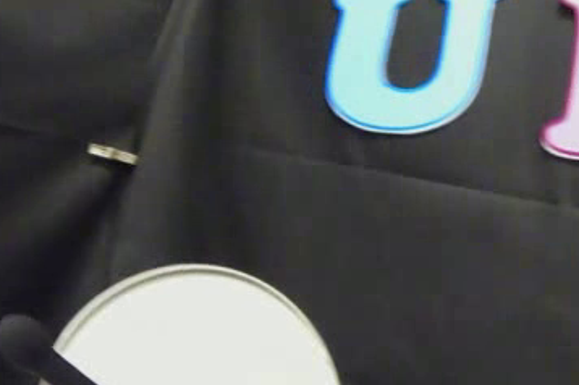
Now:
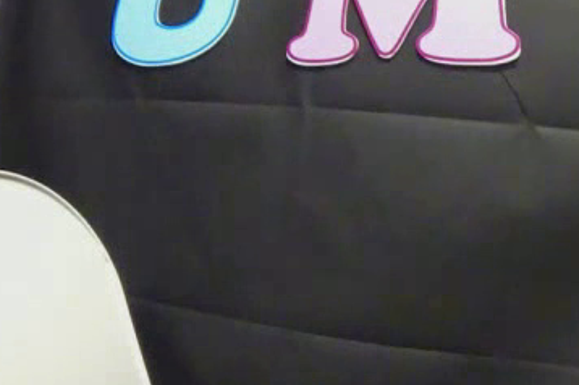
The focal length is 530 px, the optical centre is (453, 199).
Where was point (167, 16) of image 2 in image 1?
[395, 75]
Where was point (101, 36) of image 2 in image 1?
[314, 87]
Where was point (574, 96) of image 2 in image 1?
out of view
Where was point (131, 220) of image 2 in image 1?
[343, 299]
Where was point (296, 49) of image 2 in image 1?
[555, 137]
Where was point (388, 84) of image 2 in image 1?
out of view
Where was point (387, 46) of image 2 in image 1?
out of view
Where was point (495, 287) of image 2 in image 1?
out of view
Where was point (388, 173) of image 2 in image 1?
out of view
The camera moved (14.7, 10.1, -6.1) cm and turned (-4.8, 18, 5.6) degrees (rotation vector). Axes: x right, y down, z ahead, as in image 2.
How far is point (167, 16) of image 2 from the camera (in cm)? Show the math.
Match in image 1: (395, 75)
Lens distortion: too large to triangulate
Estimated depth ≈ 80.3 cm
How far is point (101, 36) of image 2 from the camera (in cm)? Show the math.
Match in image 1: (314, 87)
Lens distortion: too large to triangulate
Estimated depth ≈ 82.4 cm
